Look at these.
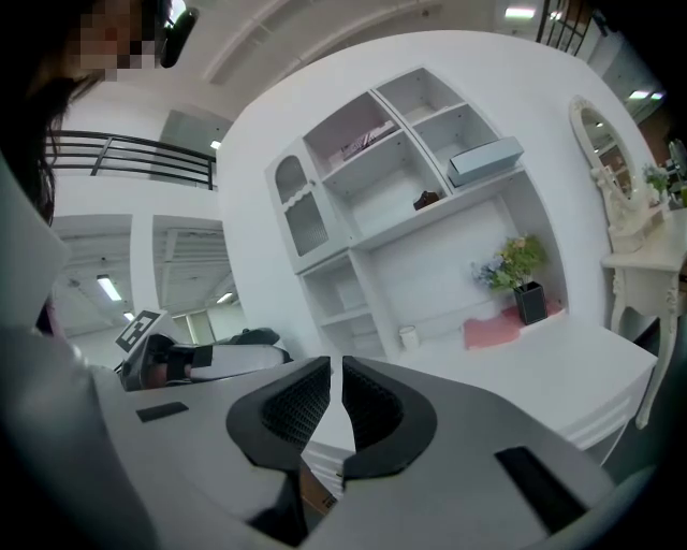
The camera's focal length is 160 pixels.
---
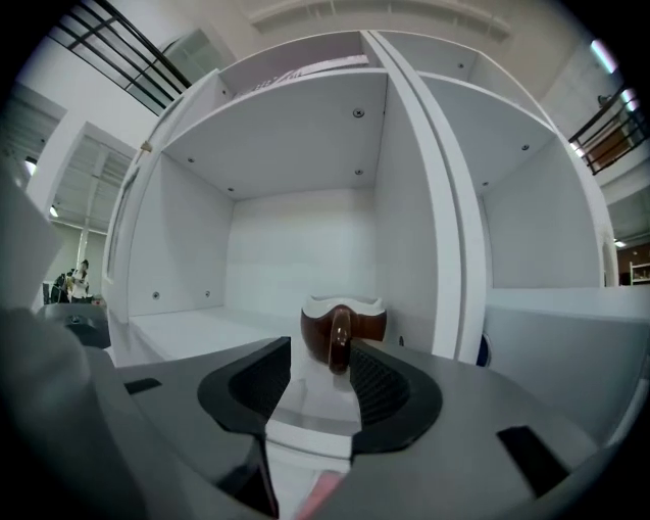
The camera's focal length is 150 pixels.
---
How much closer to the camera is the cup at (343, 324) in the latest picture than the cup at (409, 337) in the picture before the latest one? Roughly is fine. 556 millimetres
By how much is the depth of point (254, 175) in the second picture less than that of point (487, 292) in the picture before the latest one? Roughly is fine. 293 millimetres
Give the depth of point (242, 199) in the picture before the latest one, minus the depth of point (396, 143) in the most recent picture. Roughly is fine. 1264 millimetres
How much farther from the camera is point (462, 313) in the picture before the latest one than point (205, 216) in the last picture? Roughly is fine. 336 millimetres
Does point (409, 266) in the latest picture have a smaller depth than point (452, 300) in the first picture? Yes
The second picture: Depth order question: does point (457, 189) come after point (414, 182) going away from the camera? No
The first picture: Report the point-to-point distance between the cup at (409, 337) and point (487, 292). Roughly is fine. About 418 millimetres
